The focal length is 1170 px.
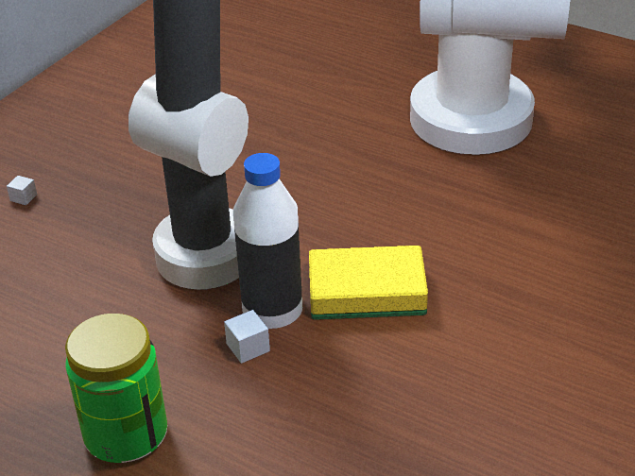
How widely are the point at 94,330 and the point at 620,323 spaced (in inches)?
18.57

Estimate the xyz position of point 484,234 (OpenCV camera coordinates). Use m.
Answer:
(0.166, -0.003, 1.159)

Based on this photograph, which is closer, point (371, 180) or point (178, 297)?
point (178, 297)

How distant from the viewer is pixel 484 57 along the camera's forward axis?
1.215 metres

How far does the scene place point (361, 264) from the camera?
42.75 inches

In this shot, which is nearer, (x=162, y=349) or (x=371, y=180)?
(x=162, y=349)

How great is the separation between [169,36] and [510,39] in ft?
1.362

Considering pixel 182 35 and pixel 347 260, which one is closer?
pixel 182 35

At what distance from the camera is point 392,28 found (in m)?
1.481

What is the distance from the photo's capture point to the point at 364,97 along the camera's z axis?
53.48 inches

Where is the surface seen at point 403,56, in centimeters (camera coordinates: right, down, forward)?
(10.6, -22.3, 142.8)

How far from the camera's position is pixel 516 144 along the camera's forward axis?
1.269 m

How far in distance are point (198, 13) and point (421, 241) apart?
13.29 inches

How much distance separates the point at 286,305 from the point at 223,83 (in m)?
0.427

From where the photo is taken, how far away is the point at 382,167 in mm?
1251

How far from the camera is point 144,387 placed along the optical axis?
90.5cm

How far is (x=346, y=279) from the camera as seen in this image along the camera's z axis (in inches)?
42.17
